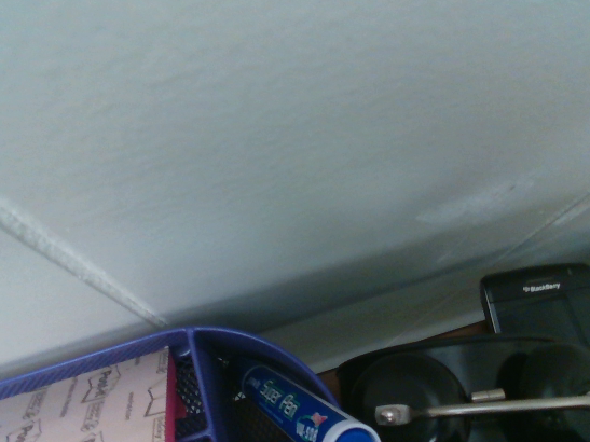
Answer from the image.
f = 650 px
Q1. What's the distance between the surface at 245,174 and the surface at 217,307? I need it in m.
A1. 0.130

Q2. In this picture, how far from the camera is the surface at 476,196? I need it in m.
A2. 0.223

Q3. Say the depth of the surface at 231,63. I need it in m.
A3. 0.100

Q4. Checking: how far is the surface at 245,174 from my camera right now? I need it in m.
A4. 0.141

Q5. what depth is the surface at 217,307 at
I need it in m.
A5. 0.261

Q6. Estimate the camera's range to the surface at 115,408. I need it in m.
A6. 0.236

